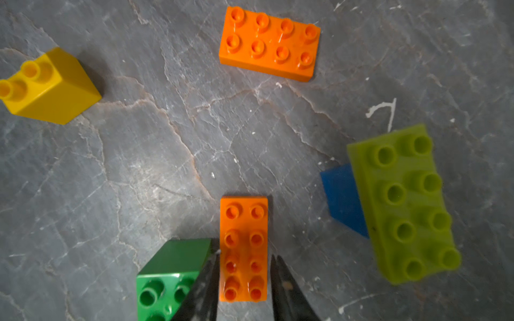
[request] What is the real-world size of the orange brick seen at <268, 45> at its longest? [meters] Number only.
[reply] 0.062
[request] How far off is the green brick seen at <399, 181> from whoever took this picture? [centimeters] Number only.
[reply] 7.9
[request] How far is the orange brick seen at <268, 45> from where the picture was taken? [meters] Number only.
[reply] 0.117
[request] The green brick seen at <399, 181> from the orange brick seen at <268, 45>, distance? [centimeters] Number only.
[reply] 10.2
